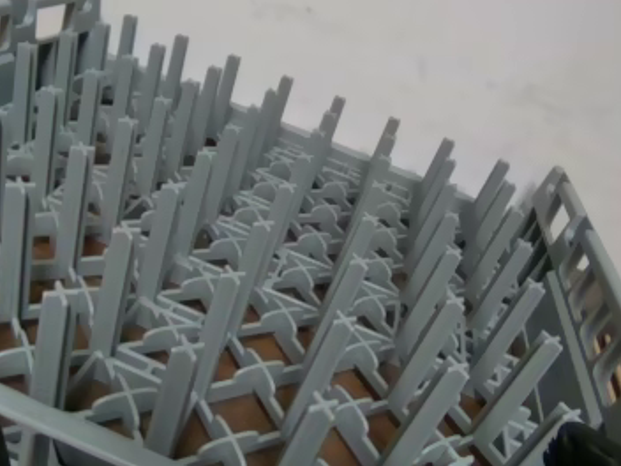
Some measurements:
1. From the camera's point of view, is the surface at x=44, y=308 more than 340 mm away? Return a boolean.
false
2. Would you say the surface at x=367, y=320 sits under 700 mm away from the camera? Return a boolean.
true
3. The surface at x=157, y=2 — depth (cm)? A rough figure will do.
Estimated at 58 cm.
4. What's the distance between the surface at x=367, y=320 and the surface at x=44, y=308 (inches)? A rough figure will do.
Approximately 9 in.
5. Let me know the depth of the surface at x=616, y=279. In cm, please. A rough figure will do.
It's roughly 37 cm from the lens.
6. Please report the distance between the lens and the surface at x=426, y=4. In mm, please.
The camera is 539 mm from the surface at x=426, y=4.
